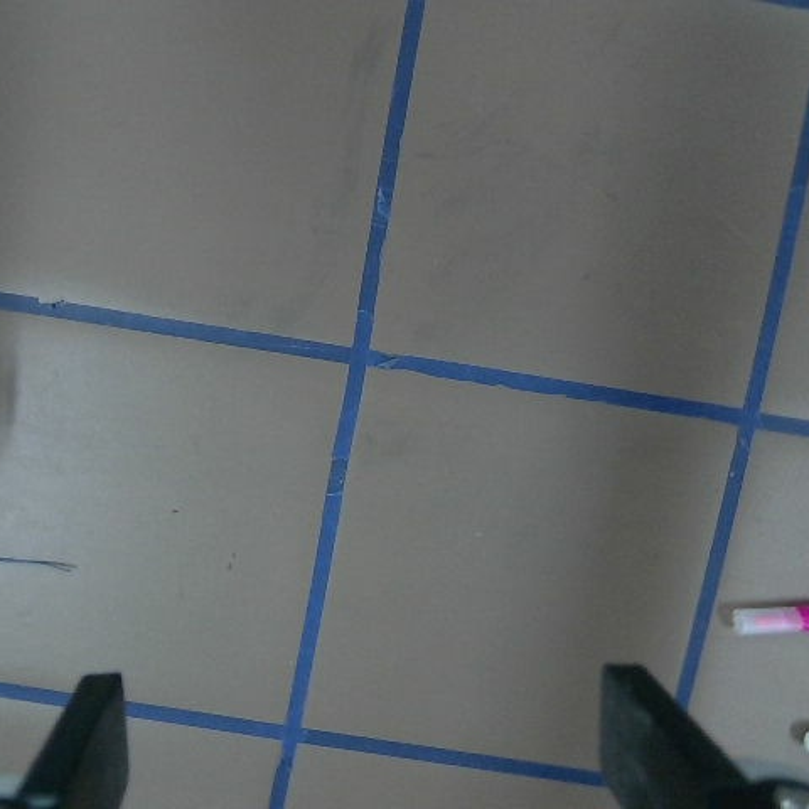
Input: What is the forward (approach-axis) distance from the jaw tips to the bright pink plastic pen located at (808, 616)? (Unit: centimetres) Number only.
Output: 31.0
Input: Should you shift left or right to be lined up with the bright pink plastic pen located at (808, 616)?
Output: right
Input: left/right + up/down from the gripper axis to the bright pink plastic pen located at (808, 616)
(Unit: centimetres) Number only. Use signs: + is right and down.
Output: [29.9, 10.7]
